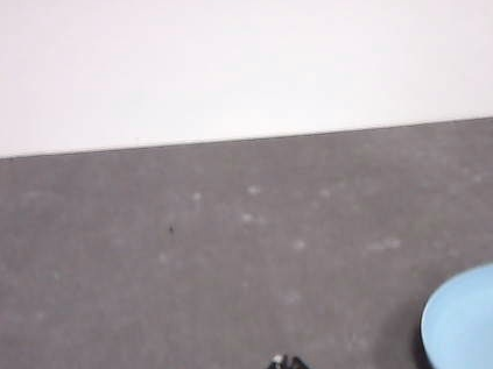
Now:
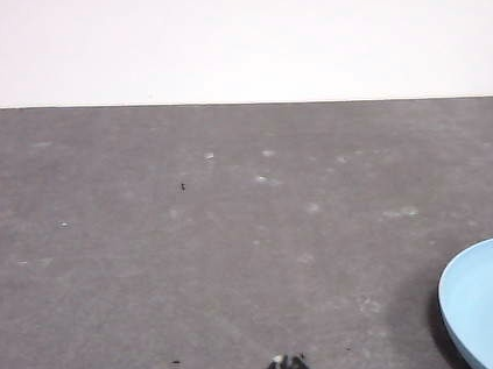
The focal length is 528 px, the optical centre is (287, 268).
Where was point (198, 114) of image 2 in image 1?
[185, 154]
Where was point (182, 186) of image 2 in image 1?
[171, 230]
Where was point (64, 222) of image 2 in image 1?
[56, 274]
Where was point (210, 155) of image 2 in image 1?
[197, 196]
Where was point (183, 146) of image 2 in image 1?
[171, 187]
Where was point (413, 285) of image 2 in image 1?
[398, 319]
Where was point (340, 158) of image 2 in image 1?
[324, 192]
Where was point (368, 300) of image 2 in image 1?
[355, 338]
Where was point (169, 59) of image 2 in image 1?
[154, 103]
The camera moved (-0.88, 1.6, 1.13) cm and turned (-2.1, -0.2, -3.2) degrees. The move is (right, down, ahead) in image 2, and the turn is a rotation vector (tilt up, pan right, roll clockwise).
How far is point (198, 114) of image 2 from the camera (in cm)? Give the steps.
Same point in image 1: (185, 154)
Lens distortion: small
Corrected for the turn = (185, 154) rotated by (2.1, 0.2, 3.2) degrees = (193, 128)
Parallax in y = 128 − 114 = 14 px
Pixels from centre = 128 − 268 = -140 px
Depth = (focal length × move down − pixels from centre × move ahead) ÷ parallax = (528 × 1.6 − (-140) × 1.13) ÷ 14 = (844.8 − (-158.2)) ÷ 14 = 1003 ÷ 14 = 71.6 cm
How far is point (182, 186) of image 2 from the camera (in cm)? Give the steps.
Same point in image 1: (171, 230)
Lens distortion: small
Corrected for the turn = (171, 230) rotated by (2.1, 0.2, 3.2) degrees = (175, 204)
Parallax in y = 204 − 186 = 18 px
Pixels from centre = 204 − 268 = -64 px
Depth = (focal length × move down − pixels from centre × move ahead) ÷ parallax = (528 × 1.6 − (-64) × 1.13) ÷ 18 = (844.8 − (-72.32)) ÷ 18 = 917.12 ÷ 18 = 51.0 cm
